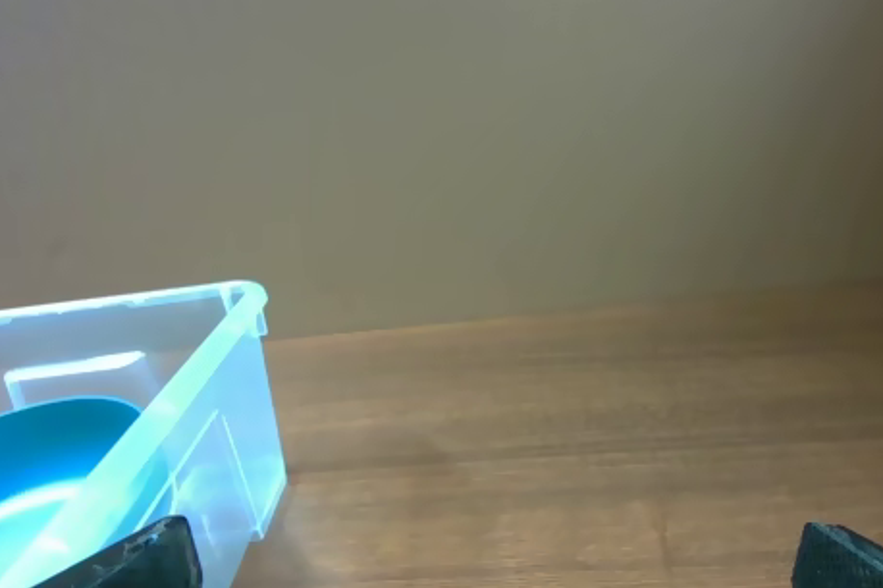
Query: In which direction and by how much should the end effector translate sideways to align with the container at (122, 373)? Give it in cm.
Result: 25.4 cm to the left.
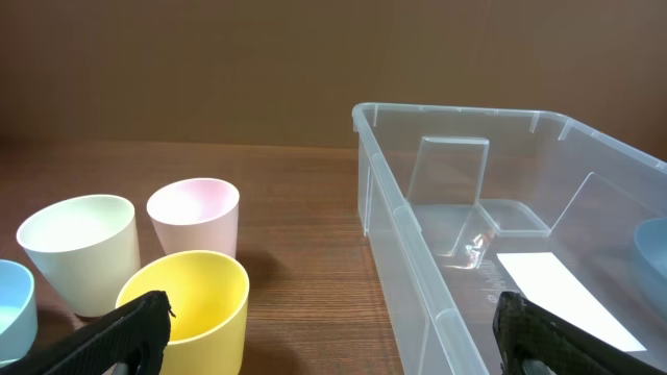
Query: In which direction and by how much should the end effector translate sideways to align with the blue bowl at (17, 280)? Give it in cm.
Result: 25.2 cm to the left.
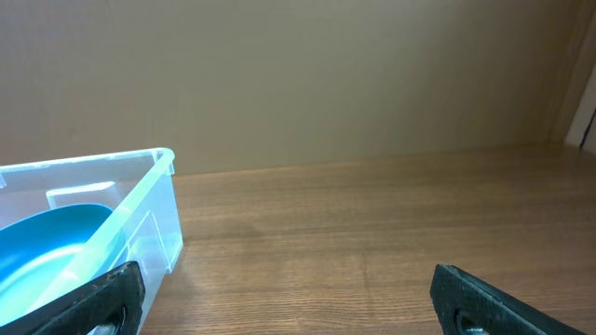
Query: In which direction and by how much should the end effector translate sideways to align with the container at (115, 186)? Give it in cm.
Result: 24.5 cm to the left.
